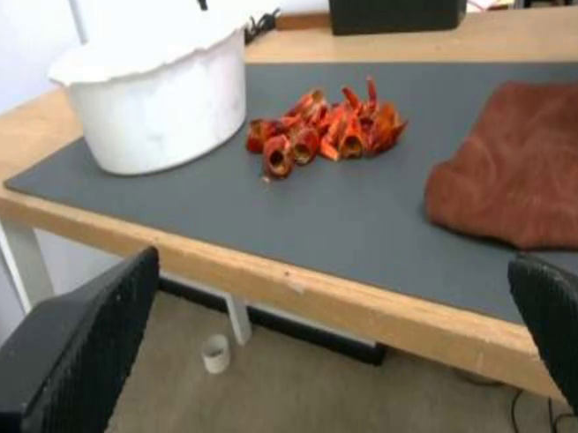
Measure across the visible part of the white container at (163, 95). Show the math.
Real size ≈ 18.6 cm
Endpoints: (78, 118), (244, 75)
Apparent size = √((244 − 78)² + (118 − 75)²) = 171 px
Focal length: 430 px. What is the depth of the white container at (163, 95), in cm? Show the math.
Distance from the camera = focal length × real size / apparent size = 430 × 18.6 / 171 = 46.8 cm
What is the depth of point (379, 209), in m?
0.342
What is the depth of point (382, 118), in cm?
41.7
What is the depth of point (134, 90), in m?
0.430
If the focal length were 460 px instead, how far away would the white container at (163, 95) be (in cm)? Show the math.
Distance from the camera = focal length × real size / apparent size = 460 × 18.6 / 171 = 50.0 cm
